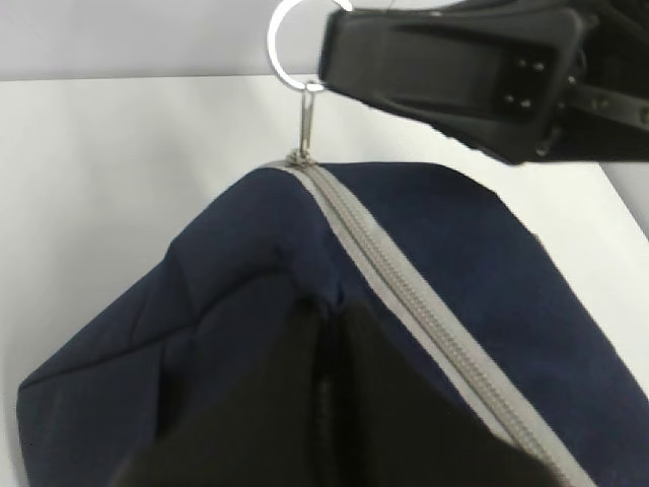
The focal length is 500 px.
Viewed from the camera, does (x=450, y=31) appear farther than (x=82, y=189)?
No

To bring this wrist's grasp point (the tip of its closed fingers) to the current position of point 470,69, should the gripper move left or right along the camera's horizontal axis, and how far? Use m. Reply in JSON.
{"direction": "right", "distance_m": 0.041}

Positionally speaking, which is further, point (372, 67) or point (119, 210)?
point (119, 210)

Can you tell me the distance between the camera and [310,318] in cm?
10.5

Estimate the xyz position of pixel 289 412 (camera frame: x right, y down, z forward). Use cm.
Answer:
(-0.5, 2.6, 7.1)

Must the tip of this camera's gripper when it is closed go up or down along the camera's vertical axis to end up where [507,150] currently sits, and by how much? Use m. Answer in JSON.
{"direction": "up", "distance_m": 0.056}

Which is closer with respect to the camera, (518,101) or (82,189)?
(518,101)

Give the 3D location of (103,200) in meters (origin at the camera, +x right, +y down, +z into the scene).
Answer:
(-0.141, -0.017, 0.322)

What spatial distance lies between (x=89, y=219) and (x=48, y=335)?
0.074 m

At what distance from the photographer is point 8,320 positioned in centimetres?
26.7

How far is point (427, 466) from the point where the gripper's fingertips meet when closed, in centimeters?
6.5

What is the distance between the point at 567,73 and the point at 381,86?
2.15 inches

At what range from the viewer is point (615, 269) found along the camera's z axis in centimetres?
59.0

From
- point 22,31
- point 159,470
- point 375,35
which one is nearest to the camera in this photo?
point 159,470

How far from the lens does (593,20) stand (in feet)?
0.485

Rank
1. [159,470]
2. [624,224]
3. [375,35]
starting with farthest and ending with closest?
[624,224] > [375,35] > [159,470]

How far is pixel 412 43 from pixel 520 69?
34 millimetres

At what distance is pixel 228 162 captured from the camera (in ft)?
1.262

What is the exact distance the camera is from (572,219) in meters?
0.593

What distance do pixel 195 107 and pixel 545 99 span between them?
299mm

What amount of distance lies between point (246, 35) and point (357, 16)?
0.962ft

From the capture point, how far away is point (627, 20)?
5.74 inches

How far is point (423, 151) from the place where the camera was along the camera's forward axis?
1.681 ft

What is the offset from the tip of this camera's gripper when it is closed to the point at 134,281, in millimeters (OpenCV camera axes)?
(-119, 2, 187)

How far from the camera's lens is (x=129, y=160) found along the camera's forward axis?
344mm

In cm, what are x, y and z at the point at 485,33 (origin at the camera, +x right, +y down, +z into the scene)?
(4.6, -5.5, 14.4)

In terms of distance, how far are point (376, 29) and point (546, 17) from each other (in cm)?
4.8
